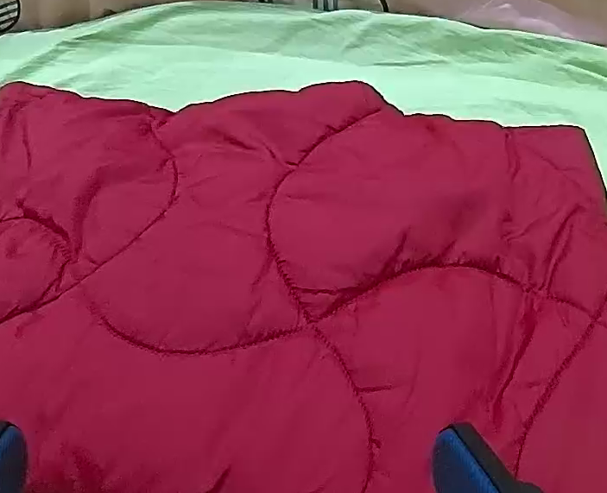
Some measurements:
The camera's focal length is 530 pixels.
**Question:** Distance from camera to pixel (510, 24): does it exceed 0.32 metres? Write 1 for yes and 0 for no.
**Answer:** 1

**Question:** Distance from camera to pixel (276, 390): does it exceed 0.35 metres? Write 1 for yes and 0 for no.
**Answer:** 0

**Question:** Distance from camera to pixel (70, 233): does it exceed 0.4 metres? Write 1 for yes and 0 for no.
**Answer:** 0

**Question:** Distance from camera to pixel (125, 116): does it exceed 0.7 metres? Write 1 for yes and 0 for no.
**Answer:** 0

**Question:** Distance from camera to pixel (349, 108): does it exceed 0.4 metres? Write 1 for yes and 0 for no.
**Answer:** 0

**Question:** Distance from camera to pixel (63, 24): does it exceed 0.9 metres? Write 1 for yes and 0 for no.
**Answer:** 0

